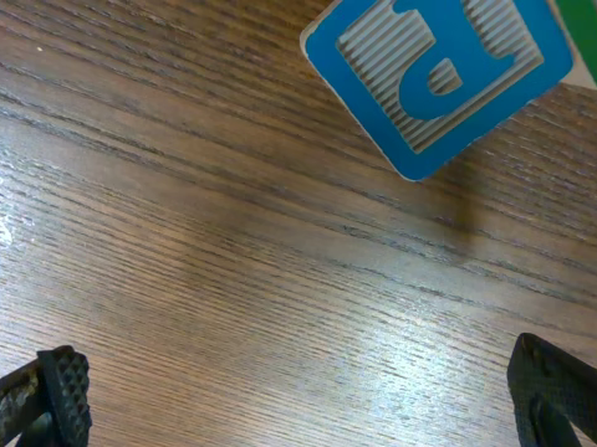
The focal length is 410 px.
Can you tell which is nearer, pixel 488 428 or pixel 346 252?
pixel 346 252

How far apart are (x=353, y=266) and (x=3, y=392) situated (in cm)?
8.1

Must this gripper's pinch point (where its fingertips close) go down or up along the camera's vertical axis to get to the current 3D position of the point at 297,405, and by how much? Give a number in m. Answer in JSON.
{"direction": "down", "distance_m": 0.028}

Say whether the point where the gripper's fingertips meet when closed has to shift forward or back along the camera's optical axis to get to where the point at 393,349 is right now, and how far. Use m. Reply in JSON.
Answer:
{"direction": "forward", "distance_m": 0.029}

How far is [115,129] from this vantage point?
95mm

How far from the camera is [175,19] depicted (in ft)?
0.276

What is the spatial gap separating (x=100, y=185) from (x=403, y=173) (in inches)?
2.98

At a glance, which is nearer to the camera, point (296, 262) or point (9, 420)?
point (9, 420)

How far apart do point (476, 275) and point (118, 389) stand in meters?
0.119

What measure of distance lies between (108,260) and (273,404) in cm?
7.2

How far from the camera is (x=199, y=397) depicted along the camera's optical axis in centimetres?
13.5

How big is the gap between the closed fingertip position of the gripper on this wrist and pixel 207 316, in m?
0.034

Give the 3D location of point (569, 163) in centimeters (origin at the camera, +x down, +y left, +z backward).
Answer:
(-1.4, -6.4, -9.7)

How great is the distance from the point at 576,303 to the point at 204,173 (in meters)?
0.109

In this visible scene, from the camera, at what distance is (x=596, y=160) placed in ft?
0.319

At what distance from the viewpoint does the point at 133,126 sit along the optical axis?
0.094 meters

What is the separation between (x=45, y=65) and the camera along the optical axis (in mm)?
88

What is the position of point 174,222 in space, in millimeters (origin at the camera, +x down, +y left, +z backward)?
(0, 33, -106)

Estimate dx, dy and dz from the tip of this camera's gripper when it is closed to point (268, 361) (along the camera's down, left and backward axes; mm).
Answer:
(10, 6, -32)

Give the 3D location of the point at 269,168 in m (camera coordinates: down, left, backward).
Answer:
(-0.014, 0.007, -0.099)

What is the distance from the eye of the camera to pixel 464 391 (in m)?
0.132

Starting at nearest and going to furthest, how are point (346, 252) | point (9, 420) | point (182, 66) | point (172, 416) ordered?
point (9, 420) → point (182, 66) → point (346, 252) → point (172, 416)

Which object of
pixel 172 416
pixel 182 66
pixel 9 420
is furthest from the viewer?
pixel 172 416

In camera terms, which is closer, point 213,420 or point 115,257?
point 115,257

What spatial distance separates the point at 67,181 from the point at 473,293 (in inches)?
4.45

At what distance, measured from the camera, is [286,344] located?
0.406 ft

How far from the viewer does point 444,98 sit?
6.2cm
